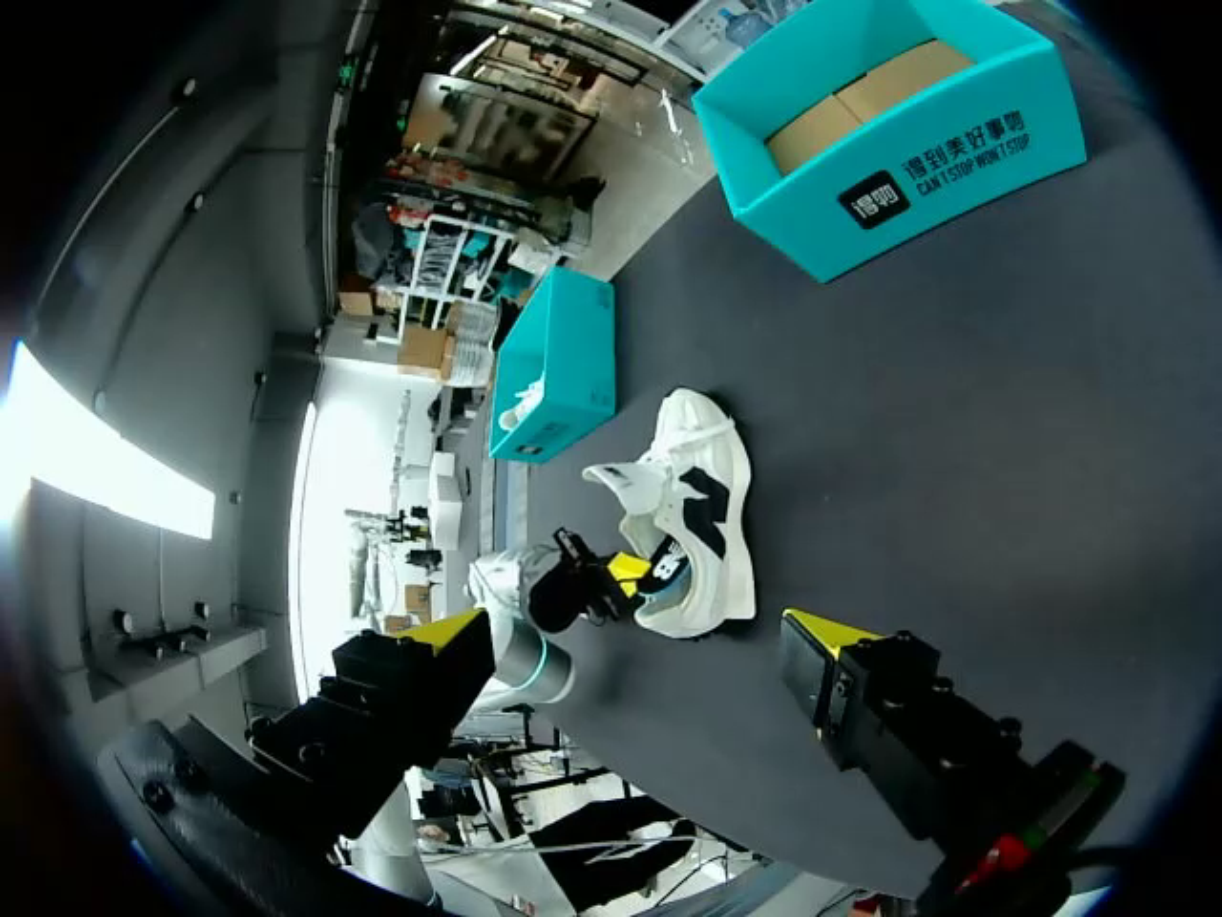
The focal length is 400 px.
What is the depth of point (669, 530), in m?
0.389
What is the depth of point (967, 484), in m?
0.236
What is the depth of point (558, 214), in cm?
289.2
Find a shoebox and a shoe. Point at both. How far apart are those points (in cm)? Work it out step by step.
Shoebox: at (863, 161), depth ≈ 20.2 cm
Shoe: at (680, 491), depth ≈ 41.4 cm
Difference in the image plane ≈ 29.1 cm
Depth difference = 41.4 - 20.2 = 21.2 cm
Straight-line distance = √(difference in the image plane² + depth difference²) = √(29.1² + 21.2²) = 36.0 cm
